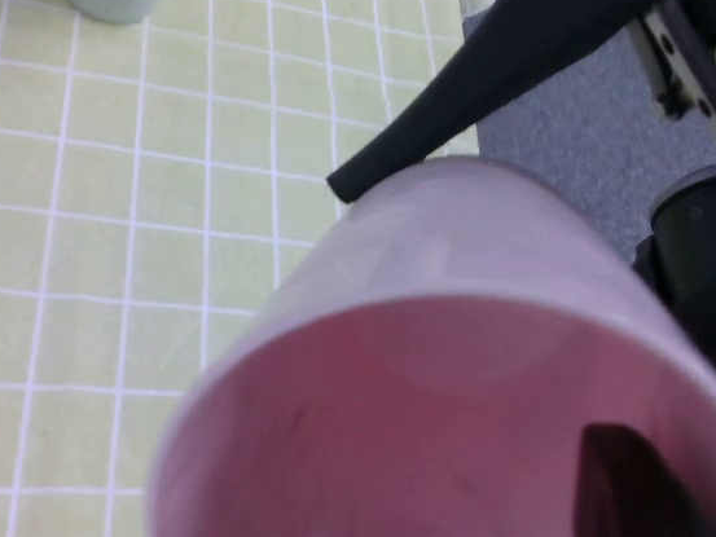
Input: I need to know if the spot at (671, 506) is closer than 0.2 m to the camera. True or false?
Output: True.
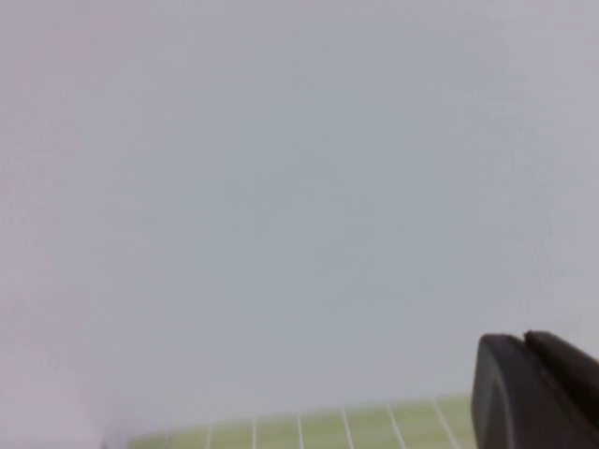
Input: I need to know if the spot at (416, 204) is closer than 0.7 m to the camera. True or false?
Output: True.
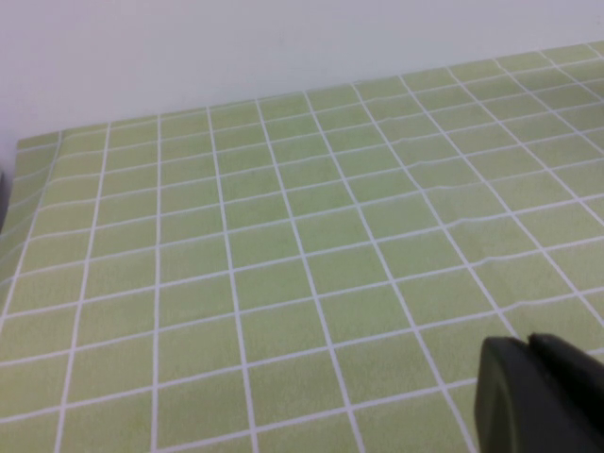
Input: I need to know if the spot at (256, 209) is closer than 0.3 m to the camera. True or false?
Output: False.
